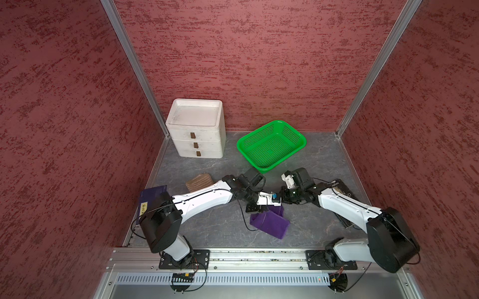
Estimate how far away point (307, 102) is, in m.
1.084
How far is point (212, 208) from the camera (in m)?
0.894
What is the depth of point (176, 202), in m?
0.462
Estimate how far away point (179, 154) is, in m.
1.087
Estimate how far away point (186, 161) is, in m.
1.081
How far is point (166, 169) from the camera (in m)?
1.042
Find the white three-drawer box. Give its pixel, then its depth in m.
(197, 127), 0.903 m
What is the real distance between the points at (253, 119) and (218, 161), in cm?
36.1
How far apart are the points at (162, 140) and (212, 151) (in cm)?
43.0
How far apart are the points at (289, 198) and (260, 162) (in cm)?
33.9
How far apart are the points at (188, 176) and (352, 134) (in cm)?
103.5
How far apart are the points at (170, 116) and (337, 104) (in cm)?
97.1
